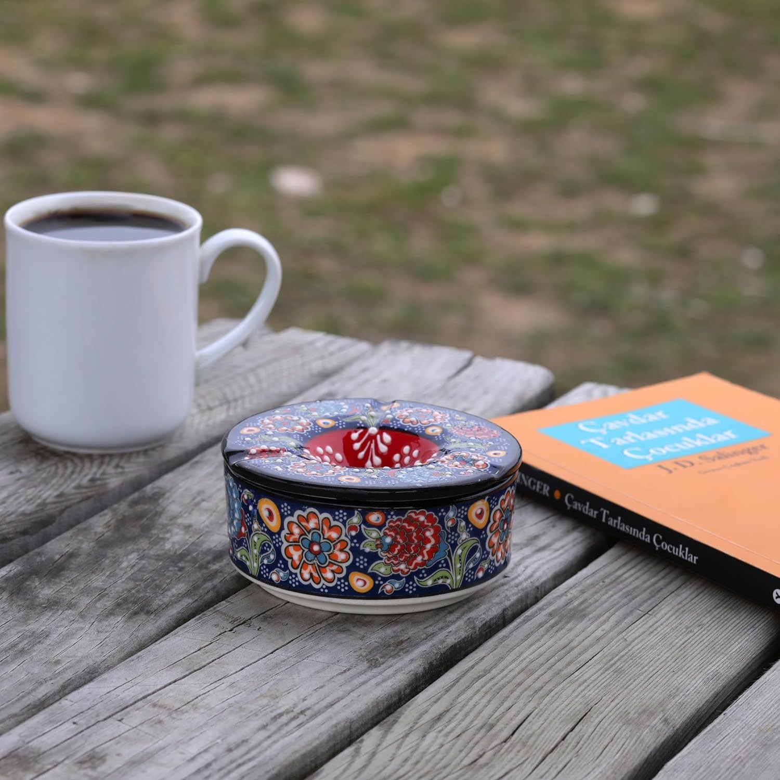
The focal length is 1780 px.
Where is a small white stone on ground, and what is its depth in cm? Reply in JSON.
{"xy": [296, 181], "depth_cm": 198.8}
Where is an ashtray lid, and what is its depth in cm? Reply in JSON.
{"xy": [369, 452], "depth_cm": 66.6}
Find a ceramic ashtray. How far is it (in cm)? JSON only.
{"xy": [369, 504], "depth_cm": 60.5}
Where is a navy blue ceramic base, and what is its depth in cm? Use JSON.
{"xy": [367, 545], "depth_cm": 61.1}
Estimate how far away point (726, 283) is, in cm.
175.5
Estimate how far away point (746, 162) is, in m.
2.111
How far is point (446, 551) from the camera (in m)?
0.621
